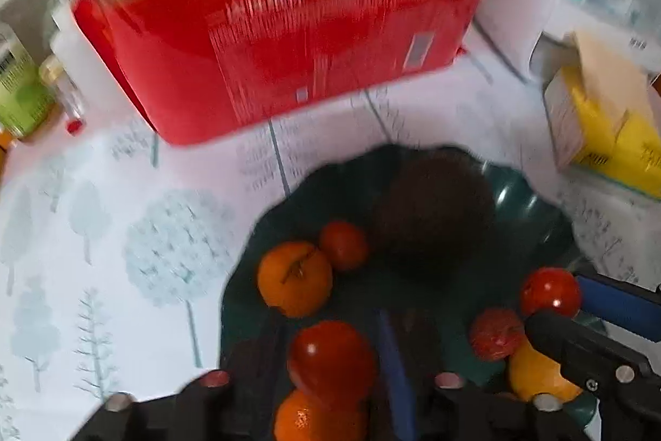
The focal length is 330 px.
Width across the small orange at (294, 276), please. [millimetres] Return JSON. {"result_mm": 39}
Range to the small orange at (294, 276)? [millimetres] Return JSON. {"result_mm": 162}
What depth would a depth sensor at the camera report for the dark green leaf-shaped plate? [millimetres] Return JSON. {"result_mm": 194}
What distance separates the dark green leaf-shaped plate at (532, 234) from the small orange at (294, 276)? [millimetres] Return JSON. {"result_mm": 159}
